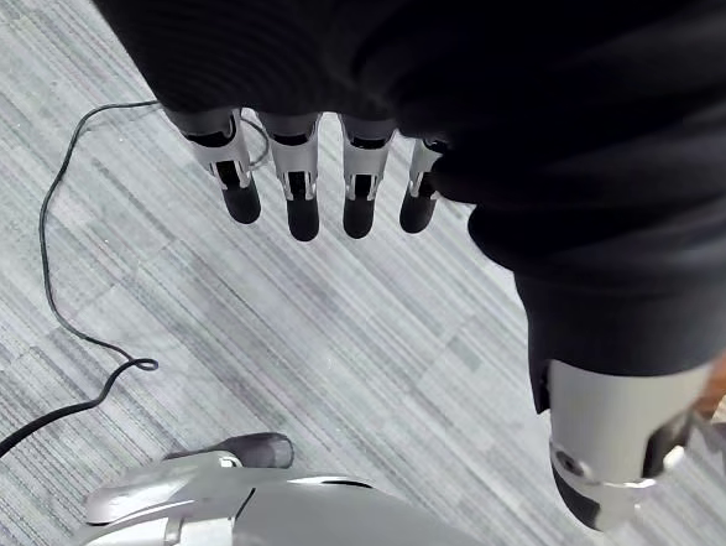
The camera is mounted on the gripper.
In camera coordinates, the surface at column 291, row 181 has a depth of seventeen centimetres.
The camera is separated from the surface at column 10, row 358 by fifty-two centimetres.
Between the surface at column 199, row 16 and the surface at column 84, row 300, the one that lies farther from the camera is the surface at column 84, row 300.
The camera is separated from the surface at column 252, row 276 by sixty-one centimetres.
The distance from the surface at column 291, row 181 to the surface at column 58, row 317 is fifty-six centimetres.
In this image, the depth of the surface at column 299, row 48 is roughly seven centimetres.
The surface at column 58, row 317 is at a depth of fifty-four centimetres.
